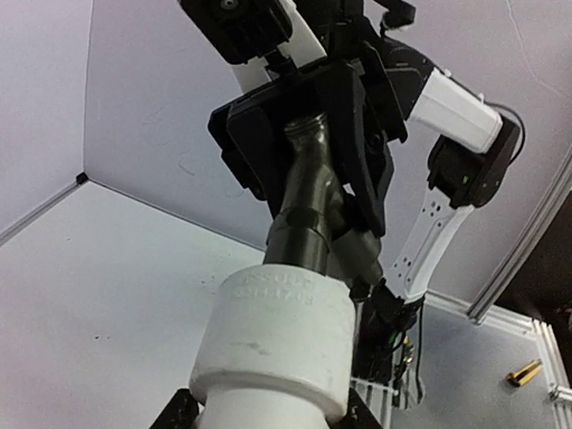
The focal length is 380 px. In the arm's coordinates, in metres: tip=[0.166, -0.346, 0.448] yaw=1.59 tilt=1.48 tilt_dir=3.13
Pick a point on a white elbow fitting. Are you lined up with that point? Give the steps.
White elbow fitting: at (270, 378)
Going straight down, the gripper lands at: (270, 402)
Offset right in the picture ≈ -0.007 m
Offset up in the picture ≈ -0.012 m, after correcting for the viewing angle (in raw pixels, the point is above the landing spot)
Picture right, in the arm's axes = (cos(yaw), sin(yaw)) = (cos(1.59), sin(1.59)) = (-0.019, 1.000)
Picture up, in the arm's axes = (-sin(yaw), cos(yaw)) = (-1.000, -0.019)
Move = offset right × picture right + offset up × picture up = -0.007 × (-0.019, 1.000) + (-0.012) × (-1.000, -0.019) = (0.012, -0.007) m
New position = tip + move = (0.166, -0.346) + (0.012, -0.007) = (0.178, -0.353) m
Distance to move = √(0.012² + (-0.007)²) = 0.014 m
Lined up (within 0.02 m)? 0.014 < 0.02, so yes
